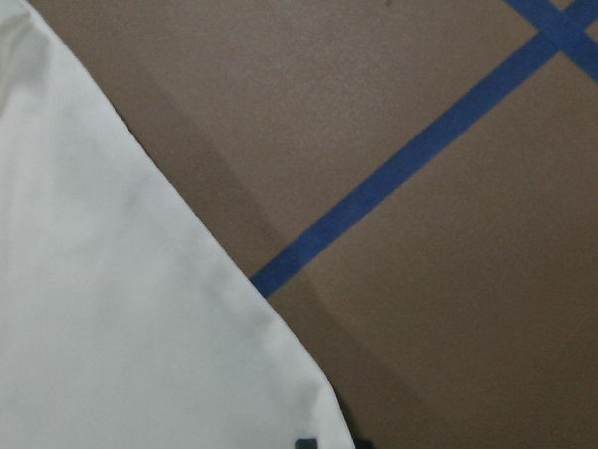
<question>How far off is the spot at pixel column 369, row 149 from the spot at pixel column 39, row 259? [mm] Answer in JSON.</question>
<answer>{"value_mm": 145}</answer>
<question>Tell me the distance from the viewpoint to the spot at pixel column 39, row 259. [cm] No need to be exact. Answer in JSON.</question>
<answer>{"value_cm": 19}</answer>
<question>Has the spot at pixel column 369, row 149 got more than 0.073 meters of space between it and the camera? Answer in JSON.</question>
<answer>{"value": true}</answer>
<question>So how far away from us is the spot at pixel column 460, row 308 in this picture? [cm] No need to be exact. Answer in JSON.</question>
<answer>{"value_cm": 15}</answer>
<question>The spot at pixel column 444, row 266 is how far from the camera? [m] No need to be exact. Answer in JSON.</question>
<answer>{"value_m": 0.16}</answer>
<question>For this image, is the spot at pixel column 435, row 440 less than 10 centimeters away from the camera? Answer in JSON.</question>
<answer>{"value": false}</answer>
